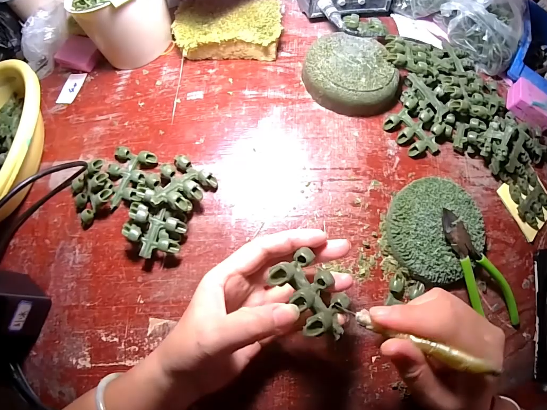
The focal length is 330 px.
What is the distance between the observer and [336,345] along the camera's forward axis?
0.906 ft

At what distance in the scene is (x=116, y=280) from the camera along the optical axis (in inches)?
11.63

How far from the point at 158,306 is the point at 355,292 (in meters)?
0.19

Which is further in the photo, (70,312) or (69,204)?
(69,204)

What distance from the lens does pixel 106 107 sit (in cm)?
35.0

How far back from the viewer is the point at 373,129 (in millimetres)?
336

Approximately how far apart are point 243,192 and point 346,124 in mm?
132

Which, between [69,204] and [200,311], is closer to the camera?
[200,311]

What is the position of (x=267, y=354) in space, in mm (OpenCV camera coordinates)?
(-7, 136, 275)

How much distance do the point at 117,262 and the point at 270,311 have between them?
19.7 cm

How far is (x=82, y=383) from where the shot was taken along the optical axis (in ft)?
0.87

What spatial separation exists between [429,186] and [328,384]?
21.3 centimetres

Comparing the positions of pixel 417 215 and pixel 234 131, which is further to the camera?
pixel 234 131

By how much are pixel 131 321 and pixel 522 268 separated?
1.399 ft

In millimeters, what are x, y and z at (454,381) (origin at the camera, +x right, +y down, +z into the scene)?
(112, 109, 158)

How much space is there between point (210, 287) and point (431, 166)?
0.852ft

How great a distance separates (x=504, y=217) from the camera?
1.003 ft

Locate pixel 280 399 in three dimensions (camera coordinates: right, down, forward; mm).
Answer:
(4, 177, 261)

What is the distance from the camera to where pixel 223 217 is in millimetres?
311

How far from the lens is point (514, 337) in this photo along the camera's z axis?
26.7cm

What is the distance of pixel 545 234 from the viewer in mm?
298
